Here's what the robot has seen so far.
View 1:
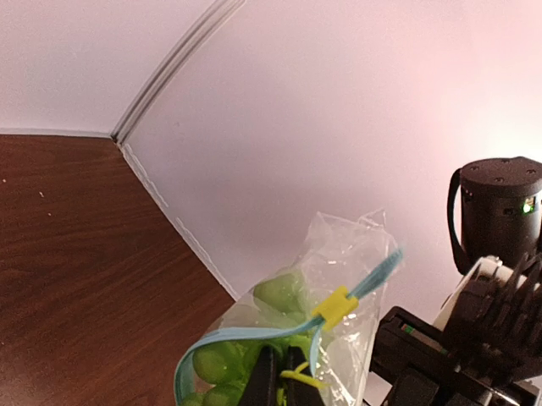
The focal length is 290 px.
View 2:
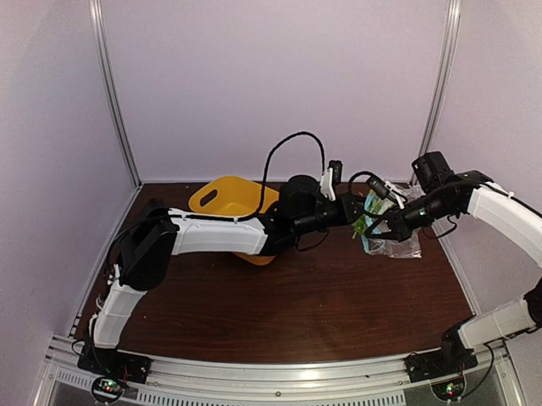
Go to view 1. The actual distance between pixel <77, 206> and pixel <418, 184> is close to 53.9 cm.
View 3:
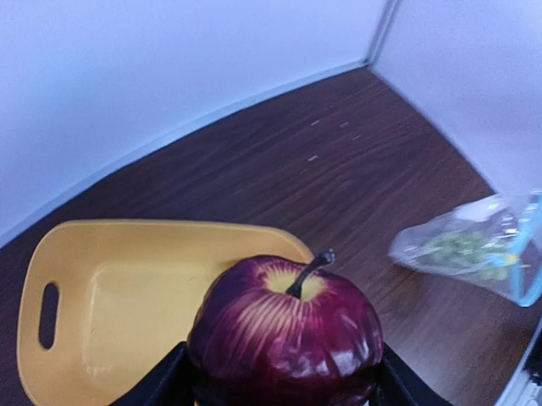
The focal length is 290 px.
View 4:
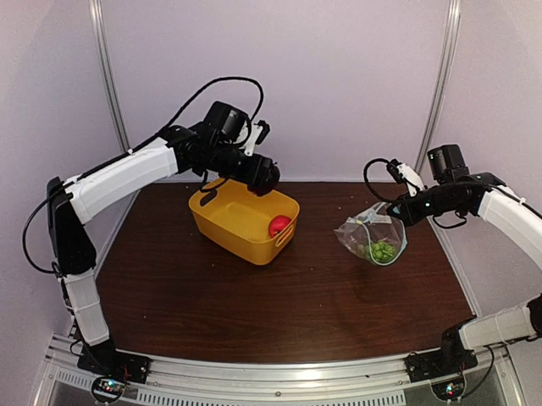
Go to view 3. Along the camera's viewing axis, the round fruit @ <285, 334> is 6.6 cm out.
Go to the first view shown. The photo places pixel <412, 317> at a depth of 13.3 cm.
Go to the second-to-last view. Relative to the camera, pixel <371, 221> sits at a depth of 43.0 cm.
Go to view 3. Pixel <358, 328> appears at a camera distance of 7.2 cm.
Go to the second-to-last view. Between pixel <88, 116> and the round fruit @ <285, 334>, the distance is 43.1 cm.
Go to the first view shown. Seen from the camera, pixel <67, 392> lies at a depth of 17.7 cm.
